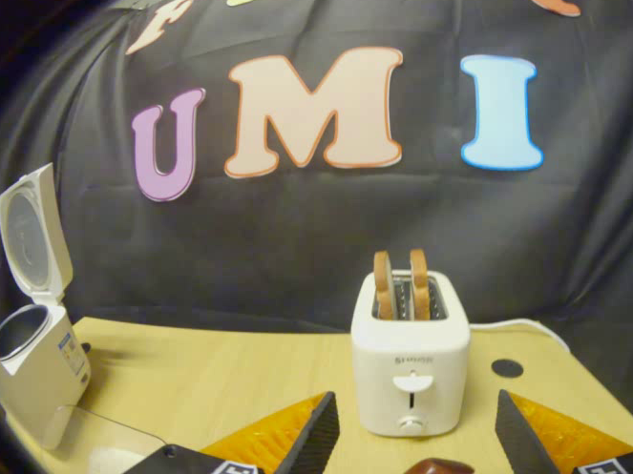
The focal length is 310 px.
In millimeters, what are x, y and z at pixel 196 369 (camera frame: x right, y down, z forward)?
(-237, 248, 477)

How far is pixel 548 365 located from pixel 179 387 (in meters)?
0.624

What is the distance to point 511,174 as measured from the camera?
1.615ft

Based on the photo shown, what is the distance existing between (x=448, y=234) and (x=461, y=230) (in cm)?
2.8

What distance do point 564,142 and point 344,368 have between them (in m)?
0.641

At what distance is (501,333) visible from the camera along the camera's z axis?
1.524 ft

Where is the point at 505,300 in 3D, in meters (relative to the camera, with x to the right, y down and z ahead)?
(0.382, 0.146, 0.526)

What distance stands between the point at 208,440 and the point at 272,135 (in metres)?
0.617

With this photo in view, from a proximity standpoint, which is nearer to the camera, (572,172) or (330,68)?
(572,172)

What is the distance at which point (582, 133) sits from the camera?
413mm

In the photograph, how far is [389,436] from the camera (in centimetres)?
29.1

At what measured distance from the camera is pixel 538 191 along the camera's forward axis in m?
0.469

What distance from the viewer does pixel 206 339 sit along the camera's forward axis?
1.906 feet

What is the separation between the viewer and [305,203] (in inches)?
25.07

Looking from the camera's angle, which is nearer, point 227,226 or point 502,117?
point 502,117

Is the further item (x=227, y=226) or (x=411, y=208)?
(x=227, y=226)

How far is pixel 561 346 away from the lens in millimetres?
380

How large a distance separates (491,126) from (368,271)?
1.388ft

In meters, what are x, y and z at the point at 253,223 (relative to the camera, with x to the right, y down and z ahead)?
(-0.142, -0.035, 0.674)

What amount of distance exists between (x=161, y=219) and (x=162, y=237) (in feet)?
0.156

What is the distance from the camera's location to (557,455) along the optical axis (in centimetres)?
5.1
